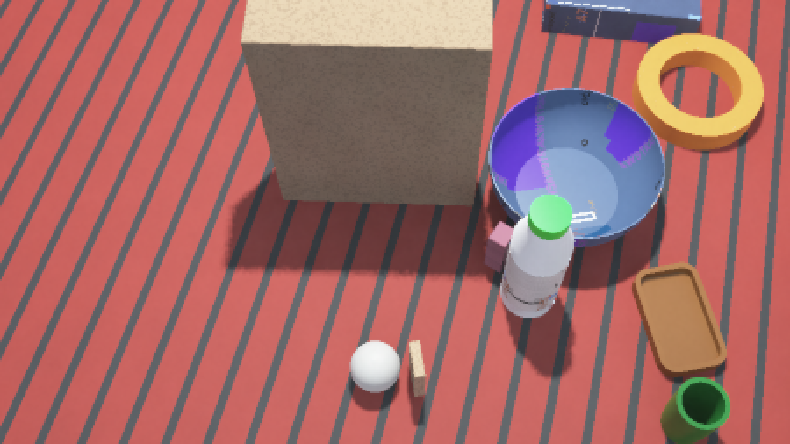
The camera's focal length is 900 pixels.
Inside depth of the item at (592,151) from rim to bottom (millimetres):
55
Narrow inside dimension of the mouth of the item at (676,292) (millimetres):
46
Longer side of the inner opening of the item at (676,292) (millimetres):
82
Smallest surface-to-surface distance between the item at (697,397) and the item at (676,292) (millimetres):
19
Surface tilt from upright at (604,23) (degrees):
0
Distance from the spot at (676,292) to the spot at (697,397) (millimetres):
98
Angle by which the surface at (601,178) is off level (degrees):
1
